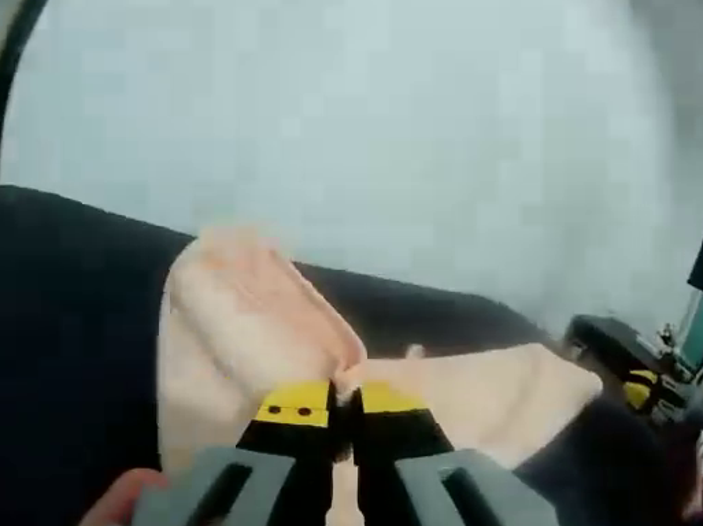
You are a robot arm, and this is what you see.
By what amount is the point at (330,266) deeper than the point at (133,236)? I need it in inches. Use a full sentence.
The camera's distance to the point at (330,266) is greater than its distance to the point at (133,236) by 7.5 inches.
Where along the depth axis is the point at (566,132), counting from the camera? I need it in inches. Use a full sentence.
The range from the camera to the point at (566,132) is 21.3 inches.
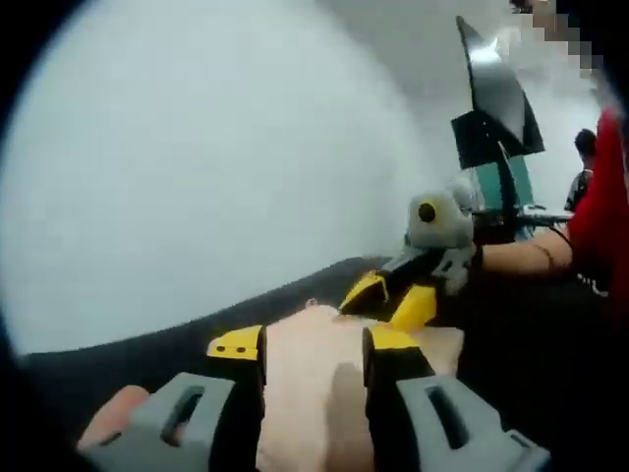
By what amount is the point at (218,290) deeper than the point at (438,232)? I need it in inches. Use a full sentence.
The camera's distance to the point at (218,290) is greater than its distance to the point at (438,232) by 7.4 inches.
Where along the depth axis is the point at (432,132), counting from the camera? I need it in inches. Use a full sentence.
The range from the camera to the point at (432,132) is 70.4 inches.
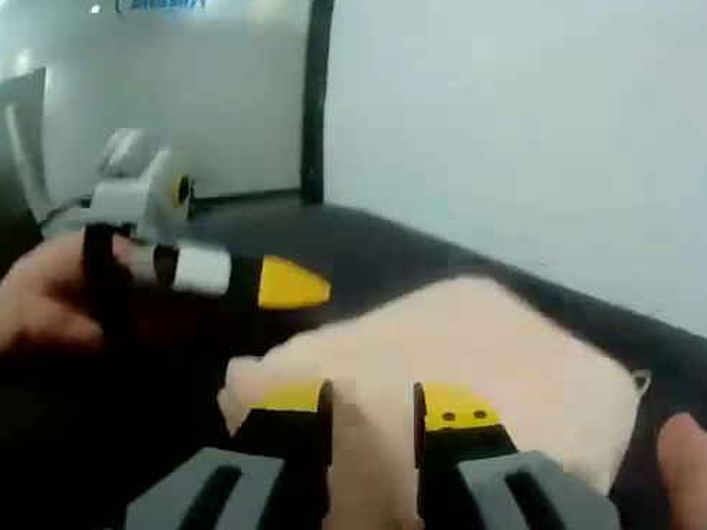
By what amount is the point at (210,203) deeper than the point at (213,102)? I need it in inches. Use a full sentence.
The camera's distance to the point at (210,203) is greater than its distance to the point at (213,102) by 3.6 inches.
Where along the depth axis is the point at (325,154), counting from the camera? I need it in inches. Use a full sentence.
The range from the camera to the point at (325,154) is 30.7 inches.
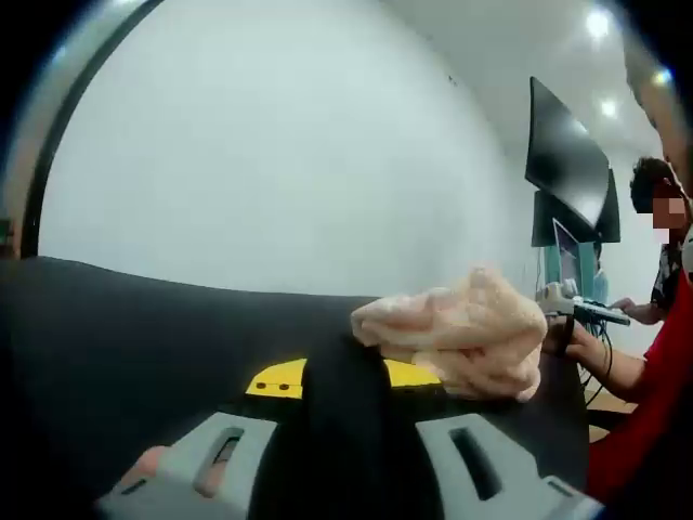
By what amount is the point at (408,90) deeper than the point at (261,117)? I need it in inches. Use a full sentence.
The camera's distance to the point at (408,90) is greater than its distance to the point at (261,117) by 14.3 inches.
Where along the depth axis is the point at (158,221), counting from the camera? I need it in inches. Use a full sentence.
The range from the camera to the point at (158,221) is 15.6 inches.
